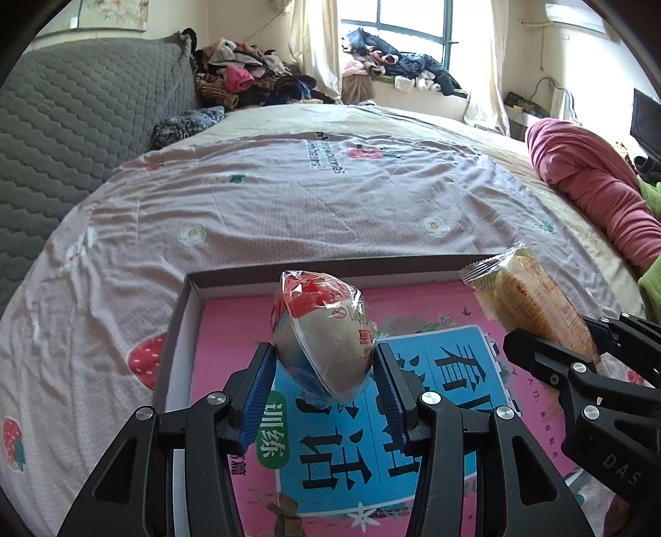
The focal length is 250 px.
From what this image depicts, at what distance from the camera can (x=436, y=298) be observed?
209 mm

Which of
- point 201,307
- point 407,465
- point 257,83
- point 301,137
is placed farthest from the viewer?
point 257,83

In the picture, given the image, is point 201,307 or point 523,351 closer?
point 523,351

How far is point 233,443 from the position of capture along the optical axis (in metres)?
0.062

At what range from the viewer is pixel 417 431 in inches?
2.66

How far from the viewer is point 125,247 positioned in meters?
0.247

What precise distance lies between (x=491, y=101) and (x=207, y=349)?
2880mm

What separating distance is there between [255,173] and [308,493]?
0.400 meters

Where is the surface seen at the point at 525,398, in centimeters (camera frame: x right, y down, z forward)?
(15.8, 9.1, 14.1)

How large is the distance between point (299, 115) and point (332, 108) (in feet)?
0.751

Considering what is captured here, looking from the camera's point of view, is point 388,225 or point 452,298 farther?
point 388,225

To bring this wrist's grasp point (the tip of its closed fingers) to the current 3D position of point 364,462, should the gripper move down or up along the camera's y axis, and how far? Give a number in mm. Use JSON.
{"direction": "down", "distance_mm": 72}

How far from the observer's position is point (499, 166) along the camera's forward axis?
1.588 feet

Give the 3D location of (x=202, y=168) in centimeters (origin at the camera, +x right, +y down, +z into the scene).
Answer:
(-22.6, -20.8, 39.0)

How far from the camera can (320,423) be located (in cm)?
14.2

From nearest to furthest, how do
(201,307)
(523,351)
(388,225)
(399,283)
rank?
1. (523,351)
2. (201,307)
3. (399,283)
4. (388,225)

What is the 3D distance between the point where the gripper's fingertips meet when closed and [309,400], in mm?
44

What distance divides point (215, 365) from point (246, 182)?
0.272 m

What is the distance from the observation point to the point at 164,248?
0.244m

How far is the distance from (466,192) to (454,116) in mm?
2668

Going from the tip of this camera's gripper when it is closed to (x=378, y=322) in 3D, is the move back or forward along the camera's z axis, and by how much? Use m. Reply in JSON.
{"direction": "forward", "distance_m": 0.062}

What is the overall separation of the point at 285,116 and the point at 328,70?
1329mm

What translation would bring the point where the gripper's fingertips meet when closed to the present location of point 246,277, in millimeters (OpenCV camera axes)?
(-64, -39, 65)

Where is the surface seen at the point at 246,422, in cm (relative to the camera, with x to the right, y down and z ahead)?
(-2.6, 4.5, 7.1)

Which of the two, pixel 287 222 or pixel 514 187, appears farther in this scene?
pixel 514 187

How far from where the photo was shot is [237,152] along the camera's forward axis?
0.444 metres

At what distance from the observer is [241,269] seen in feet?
0.630
